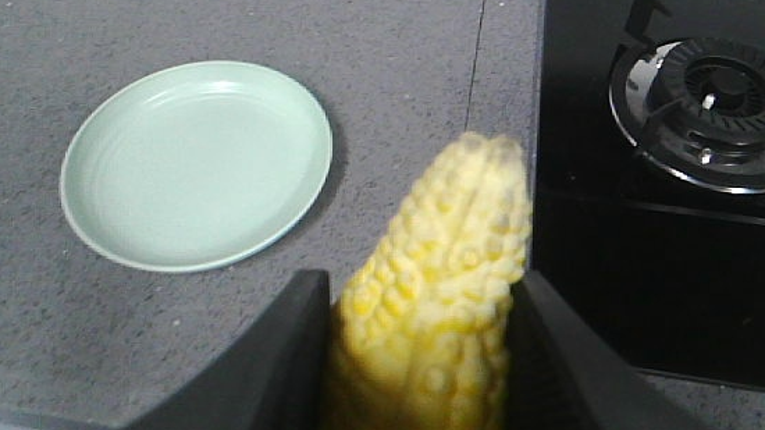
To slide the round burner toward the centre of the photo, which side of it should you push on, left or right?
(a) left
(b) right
(b)
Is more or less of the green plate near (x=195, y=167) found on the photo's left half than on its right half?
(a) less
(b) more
(b)
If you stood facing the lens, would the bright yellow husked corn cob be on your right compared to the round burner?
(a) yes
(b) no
(a)
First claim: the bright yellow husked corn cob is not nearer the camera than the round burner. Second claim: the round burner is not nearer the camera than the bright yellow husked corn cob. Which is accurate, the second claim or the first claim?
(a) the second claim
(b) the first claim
(a)
